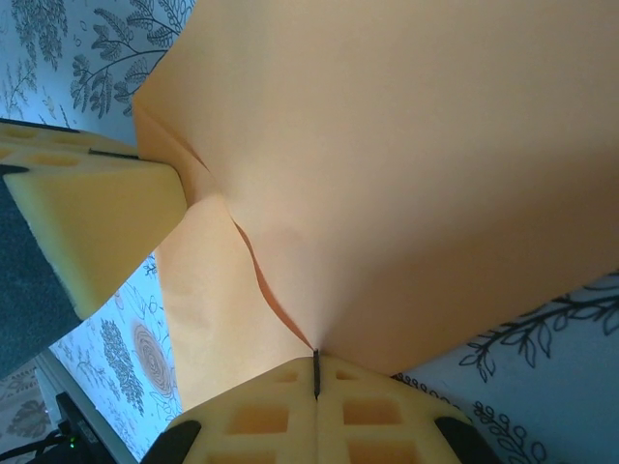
### How far away from the viewer does the sheet at column 416, row 164 sit? (Unit: cm) No need to be exact.
6

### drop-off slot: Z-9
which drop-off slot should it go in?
it should go in slot Z-9.

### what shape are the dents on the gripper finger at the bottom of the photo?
they're roughly rectangular.

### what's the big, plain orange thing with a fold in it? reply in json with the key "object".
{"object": "folded sheet of orange material, maybe paper or cloth"}

### Measure the point at column 339, row 41 to the point at column 486, row 366, straight line. (Unit: cm) No need to be exact.
6

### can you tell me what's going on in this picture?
yellow gripper fingers are up close to a folded sheet of plain orange material lying on a white surface with a dark leafy print.

### Is the point at column 339, row 41 less than 20 cm out from the lens?
Yes.

